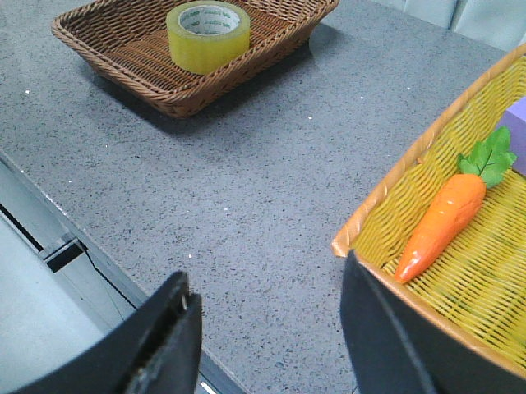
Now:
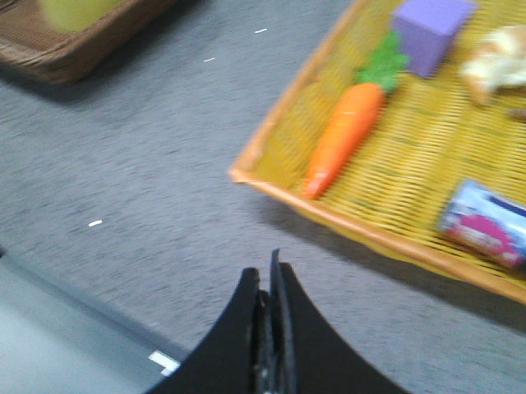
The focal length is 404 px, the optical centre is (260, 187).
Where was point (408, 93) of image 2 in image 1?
[510, 189]
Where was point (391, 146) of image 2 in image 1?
[489, 243]
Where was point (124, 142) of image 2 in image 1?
[224, 183]
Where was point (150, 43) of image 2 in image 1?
[258, 92]
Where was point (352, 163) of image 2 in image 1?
[446, 253]
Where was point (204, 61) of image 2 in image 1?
[304, 119]
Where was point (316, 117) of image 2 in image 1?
[415, 199]
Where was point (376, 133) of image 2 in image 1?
[474, 226]
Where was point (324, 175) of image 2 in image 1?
[418, 261]
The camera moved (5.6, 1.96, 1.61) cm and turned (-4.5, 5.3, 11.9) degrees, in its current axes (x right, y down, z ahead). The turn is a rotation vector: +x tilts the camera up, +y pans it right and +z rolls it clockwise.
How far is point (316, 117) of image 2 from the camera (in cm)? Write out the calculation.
Same point in image 1: (415, 199)
Lens distortion: small
With the camera's turn undone = (415, 199) rotated by (4.5, -5.3, -11.9) degrees = (370, 140)
Parallax in x = 370 − 316 = 54 px
Pixels from centre = 370 − 260 = 110 px
Depth = (focal length × move right − pixels from centre × move ahead) ÷ parallax = (404 × 5.6 − 110 × 1.61) ÷ 54 = (2262.4 − 177.1) ÷ 54 = 2085.3 ÷ 54 = 38.6 cm
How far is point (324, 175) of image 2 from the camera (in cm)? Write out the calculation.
Same point in image 1: (418, 261)
Lens distortion: small
With the camera's turn undone = (418, 261) rotated by (4.5, -5.3, -11.9) degrees = (383, 198)
Parallax in x = 383 − 324 = 59 px
Pixels from centre = 383 − 260 = 123 px
Depth = (focal length × move right − pixels from centre × move ahead) ÷ parallax = (404 × 5.6 − 123 × 1.61) ÷ 59 = (2262.4 − 198.03) ÷ 59 = 2064.37 ÷ 59 = 35.0 cm
